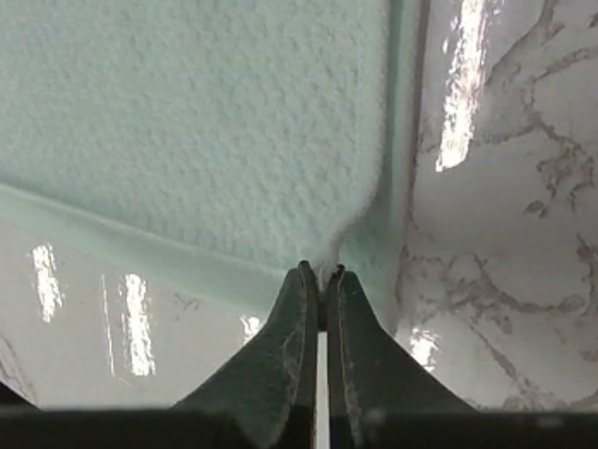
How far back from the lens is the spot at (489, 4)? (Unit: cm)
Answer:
Around 12.0 cm.
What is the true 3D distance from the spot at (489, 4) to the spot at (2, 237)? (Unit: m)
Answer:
Around 0.211 m.
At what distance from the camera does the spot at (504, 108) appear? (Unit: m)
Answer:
Around 0.126 m.
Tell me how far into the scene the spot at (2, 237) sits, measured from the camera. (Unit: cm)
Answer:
Around 26.3 cm.
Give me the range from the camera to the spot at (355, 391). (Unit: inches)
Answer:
Around 3.3 in.
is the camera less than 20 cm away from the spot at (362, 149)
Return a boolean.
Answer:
True
